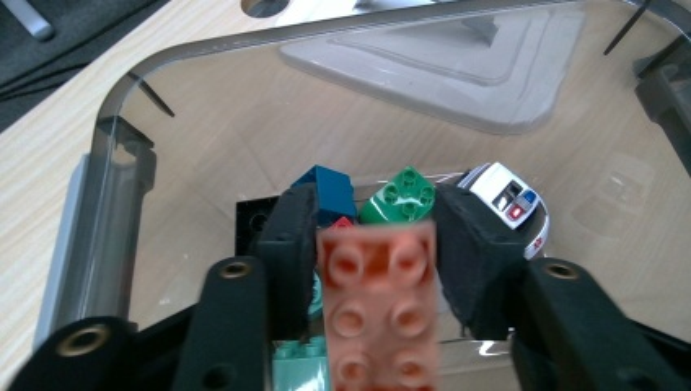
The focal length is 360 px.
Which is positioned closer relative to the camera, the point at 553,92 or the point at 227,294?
the point at 227,294

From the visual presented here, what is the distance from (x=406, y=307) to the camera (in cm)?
9.2

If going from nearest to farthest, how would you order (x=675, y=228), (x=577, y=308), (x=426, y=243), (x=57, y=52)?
(x=577, y=308) → (x=426, y=243) → (x=675, y=228) → (x=57, y=52)

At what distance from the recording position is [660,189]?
0.791 ft

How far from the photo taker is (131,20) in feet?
4.22

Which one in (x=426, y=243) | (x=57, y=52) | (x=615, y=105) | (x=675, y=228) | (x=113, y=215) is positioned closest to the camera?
(x=426, y=243)

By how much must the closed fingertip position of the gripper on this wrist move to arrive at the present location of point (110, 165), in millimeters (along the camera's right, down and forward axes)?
(-100, -19, 21)

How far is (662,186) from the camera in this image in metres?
0.24

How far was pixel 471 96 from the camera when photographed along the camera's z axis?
27.3cm

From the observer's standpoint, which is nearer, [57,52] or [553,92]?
[553,92]

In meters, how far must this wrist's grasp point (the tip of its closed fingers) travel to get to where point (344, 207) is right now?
0.12

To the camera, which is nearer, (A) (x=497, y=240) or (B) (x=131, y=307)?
(A) (x=497, y=240)

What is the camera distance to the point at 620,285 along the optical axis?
0.22 m

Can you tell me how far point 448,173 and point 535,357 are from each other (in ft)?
0.66

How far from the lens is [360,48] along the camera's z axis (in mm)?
301

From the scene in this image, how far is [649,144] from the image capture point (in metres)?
0.26

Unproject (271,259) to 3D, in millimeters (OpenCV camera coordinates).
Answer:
(-16, 14, 77)

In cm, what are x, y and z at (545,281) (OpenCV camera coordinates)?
(3.9, 1.6, 6.8)

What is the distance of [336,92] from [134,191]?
19.1cm

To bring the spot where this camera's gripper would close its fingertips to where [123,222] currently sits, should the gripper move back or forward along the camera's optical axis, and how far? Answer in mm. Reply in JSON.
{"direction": "forward", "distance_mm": 20}

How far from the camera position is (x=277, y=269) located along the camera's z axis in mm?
77

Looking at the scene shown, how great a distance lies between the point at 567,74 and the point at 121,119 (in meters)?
0.31

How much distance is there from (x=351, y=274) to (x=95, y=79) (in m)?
0.35

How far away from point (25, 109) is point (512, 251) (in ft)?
5.12

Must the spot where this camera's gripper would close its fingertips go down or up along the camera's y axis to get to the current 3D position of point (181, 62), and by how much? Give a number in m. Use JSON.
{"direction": "up", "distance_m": 0.064}

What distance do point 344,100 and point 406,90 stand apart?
0.05 m

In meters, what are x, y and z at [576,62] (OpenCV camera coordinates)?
(0.190, -0.110, 0.289)
